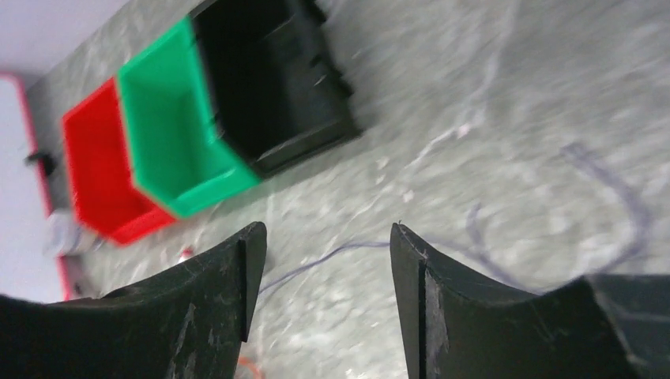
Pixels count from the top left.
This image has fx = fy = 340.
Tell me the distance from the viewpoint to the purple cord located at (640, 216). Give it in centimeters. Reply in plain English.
Estimated at 24.2 cm.
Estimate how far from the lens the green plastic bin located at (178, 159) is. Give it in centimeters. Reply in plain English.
Approximately 41.3 cm.
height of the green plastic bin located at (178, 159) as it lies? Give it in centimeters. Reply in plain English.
I'd say 7.9 cm.
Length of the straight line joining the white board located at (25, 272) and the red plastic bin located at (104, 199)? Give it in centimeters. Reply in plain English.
The distance is about 19.9 cm.
